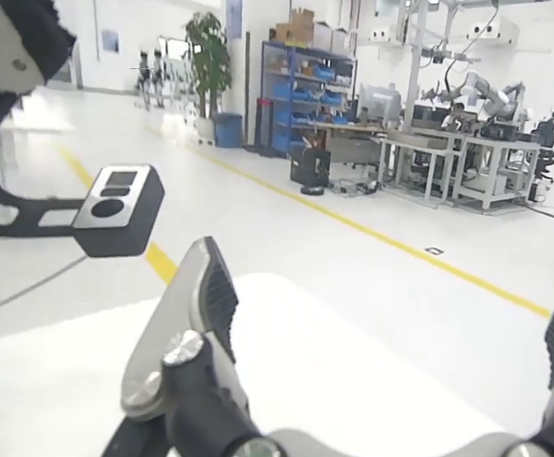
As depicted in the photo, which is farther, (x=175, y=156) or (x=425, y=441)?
(x=175, y=156)

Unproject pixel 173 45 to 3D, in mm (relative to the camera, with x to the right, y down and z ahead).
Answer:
(-1615, -3117, 6964)

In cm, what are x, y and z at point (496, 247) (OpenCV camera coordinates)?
(181.4, 16.9, 270.0)

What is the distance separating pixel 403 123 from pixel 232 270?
2935 millimetres

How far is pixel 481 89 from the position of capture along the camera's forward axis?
3.177 meters

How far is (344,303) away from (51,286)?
1388 millimetres

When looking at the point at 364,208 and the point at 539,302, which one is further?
the point at 364,208

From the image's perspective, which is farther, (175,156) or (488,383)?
(175,156)

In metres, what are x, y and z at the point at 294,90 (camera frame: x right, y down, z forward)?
(0.270, -1.887, 5.122)

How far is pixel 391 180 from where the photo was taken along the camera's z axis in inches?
176.18

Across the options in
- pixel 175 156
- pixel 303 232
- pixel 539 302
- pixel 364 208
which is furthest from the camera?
pixel 175 156

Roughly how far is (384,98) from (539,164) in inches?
82.99

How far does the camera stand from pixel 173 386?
81 millimetres

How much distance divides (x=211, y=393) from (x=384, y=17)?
24.685ft

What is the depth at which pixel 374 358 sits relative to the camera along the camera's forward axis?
0.559 meters

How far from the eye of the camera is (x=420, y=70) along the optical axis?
14.068 ft

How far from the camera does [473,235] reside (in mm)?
2946

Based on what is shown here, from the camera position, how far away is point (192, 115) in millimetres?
6530

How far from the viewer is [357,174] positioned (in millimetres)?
4537

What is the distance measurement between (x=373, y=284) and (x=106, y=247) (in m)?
2.046

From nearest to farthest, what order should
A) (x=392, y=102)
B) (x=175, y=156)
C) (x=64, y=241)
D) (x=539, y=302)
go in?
(x=539, y=302) → (x=64, y=241) → (x=392, y=102) → (x=175, y=156)

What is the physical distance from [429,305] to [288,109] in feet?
12.680

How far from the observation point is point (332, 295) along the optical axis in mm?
2083
